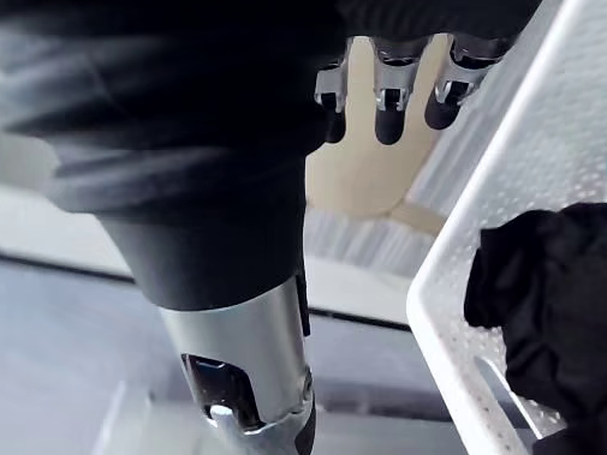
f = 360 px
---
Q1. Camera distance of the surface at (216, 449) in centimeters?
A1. Roughly 38 centimetres

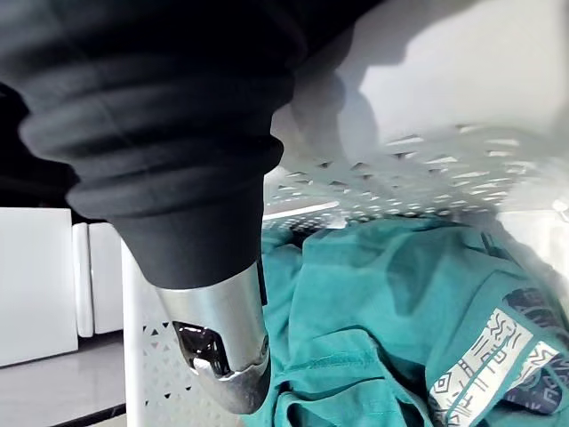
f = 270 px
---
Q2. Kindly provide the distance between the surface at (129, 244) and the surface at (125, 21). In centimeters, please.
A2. Roughly 5 centimetres

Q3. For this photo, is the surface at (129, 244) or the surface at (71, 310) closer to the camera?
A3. The surface at (129, 244)

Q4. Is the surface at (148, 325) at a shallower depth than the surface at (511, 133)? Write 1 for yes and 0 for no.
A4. 0

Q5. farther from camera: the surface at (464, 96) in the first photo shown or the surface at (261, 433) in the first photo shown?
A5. The surface at (464, 96) in the first photo shown

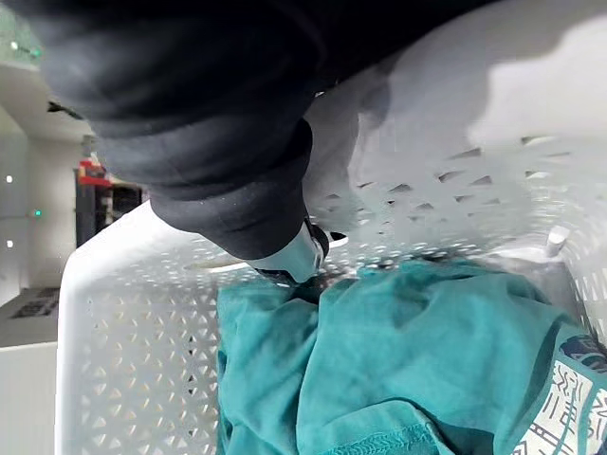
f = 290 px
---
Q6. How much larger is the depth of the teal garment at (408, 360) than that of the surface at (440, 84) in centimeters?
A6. Roughly 9 centimetres

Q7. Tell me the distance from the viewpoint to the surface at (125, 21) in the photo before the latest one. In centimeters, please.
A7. Roughly 4 centimetres

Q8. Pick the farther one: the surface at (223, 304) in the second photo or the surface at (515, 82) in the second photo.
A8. The surface at (515, 82) in the second photo

